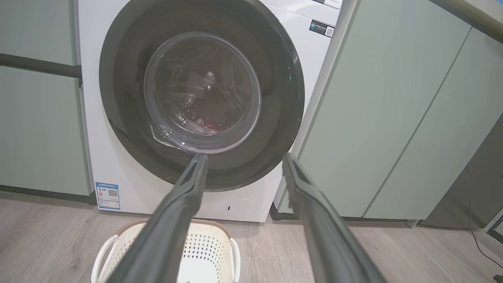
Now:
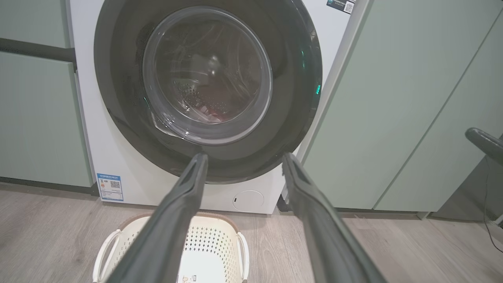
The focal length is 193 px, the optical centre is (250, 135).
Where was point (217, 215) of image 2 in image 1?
[210, 222]
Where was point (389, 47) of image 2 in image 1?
[368, 65]
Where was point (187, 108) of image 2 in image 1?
[183, 121]
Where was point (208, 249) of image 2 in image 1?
[202, 256]
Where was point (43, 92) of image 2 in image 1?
[48, 105]
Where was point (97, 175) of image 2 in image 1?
[96, 184]
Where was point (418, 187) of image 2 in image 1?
[405, 195]
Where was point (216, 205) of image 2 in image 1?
[210, 214]
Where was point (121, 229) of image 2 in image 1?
[118, 235]
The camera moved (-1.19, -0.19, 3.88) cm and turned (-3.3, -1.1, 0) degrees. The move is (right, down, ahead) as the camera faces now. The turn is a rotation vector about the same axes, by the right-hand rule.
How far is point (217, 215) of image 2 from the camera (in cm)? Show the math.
Same point in image 1: (210, 222)
Lens distortion: small
With the camera's turn undone = (210, 222) rotated by (3.3, 1.1, 0) degrees = (215, 209)
Parallax in y = 209 - 215 = -6 px, too small to triangulate
Depth by eye ≈ 52.6 cm
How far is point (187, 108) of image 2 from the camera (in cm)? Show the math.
Same point in image 1: (183, 121)
Lens distortion: small
With the camera's turn undone = (183, 121) rotated by (3.3, 1.1, 0) degrees = (187, 110)
Parallax in y = 110 - 108 = 2 px, too small to triangulate
Depth by eye ≈ 53.9 cm
